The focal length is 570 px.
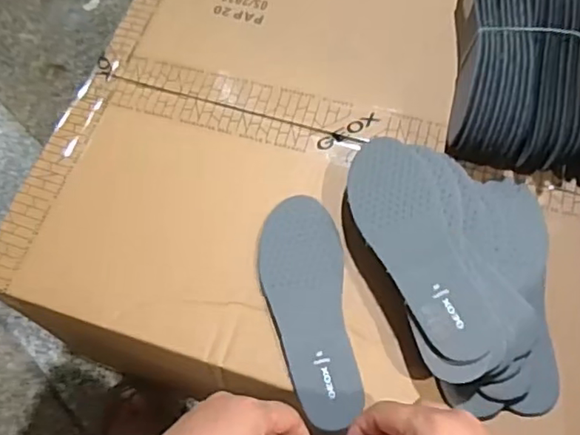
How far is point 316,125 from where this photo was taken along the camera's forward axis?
55.6 centimetres

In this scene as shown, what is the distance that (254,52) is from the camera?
59.3 cm

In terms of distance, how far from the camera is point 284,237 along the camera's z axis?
0.498 m

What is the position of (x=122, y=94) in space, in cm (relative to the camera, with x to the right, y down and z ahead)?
(-16.9, -12.4, 56.7)

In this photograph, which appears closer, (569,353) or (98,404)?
(569,353)

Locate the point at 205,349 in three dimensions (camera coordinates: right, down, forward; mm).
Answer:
(-69, 107, 463)

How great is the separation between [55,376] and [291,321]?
461 mm

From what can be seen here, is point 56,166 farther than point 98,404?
No

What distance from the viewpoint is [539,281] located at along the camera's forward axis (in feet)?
1.576

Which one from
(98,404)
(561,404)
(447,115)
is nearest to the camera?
(561,404)

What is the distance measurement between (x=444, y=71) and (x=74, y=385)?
2.016ft

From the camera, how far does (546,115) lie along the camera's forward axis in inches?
19.57

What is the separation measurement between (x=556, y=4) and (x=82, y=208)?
0.469 m

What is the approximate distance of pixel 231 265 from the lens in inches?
19.63

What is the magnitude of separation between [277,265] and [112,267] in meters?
0.146

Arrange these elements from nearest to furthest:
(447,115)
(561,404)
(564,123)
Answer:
(561,404) → (564,123) → (447,115)

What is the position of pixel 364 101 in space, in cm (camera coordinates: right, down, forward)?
(7.3, -11.4, 56.9)

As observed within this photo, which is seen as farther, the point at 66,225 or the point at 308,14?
the point at 308,14

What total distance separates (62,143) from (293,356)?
29.9 centimetres

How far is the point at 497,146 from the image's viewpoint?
0.498 meters

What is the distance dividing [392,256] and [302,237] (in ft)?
0.268

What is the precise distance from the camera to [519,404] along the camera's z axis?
445mm

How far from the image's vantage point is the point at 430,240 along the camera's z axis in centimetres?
46.0
